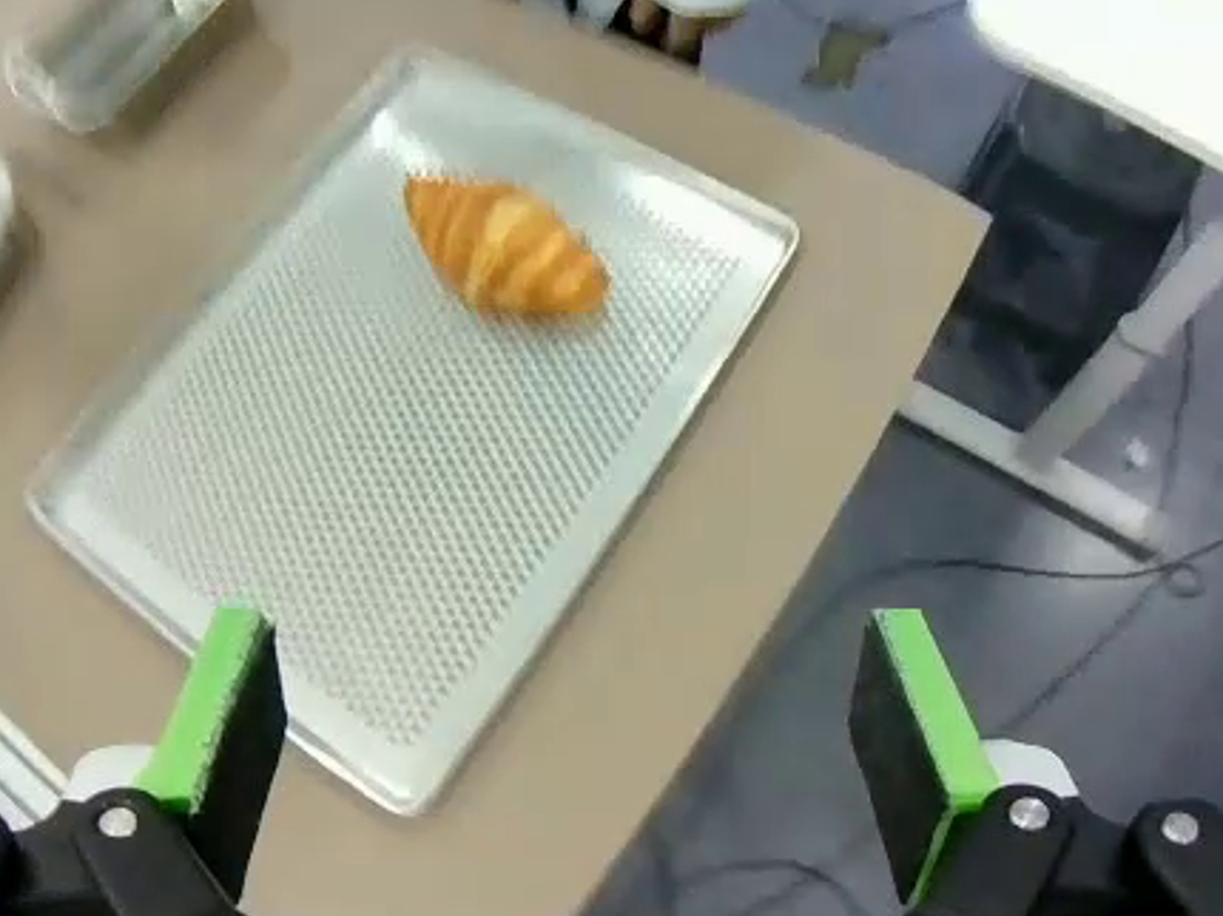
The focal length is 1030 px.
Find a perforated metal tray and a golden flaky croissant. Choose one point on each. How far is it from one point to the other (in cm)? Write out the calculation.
Perforated metal tray: pixel (362, 456), depth ≈ 58.2 cm
Golden flaky croissant: pixel (496, 243), depth ≈ 58.4 cm
Offset in the image plane ≈ 14.4 cm
Depth offset = 58.4 − 58.2 = 0.2 cm
Total distance = √(offset in the image plane² + depth offset²) = √(14.4² + 0.2²) = 14.4 cm
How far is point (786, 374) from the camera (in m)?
0.585
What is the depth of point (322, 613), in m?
0.543
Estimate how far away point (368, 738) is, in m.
0.510
